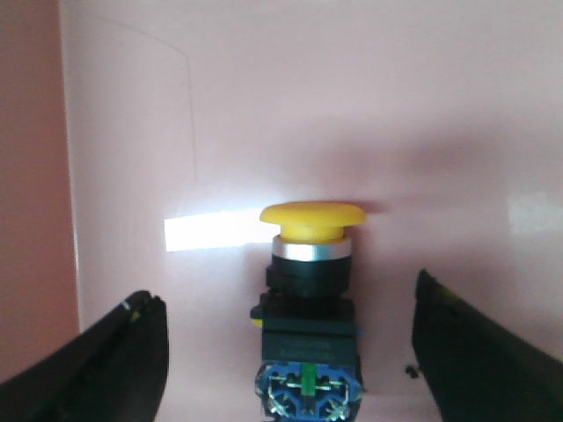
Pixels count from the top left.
Give me the range from the camera to the button at (308, 308).
[A] 6 in
[B] 12 in
[C] 9 in
[D] 18 in
=> A
what is distance of the point at (74, 353) to the camera
[A] 6 in
[B] 3 in
[C] 9 in
=> B
What's the camera's distance to the point at (143, 398)?
[A] 4 in
[B] 2 in
[C] 8 in
[D] 16 in
=> A
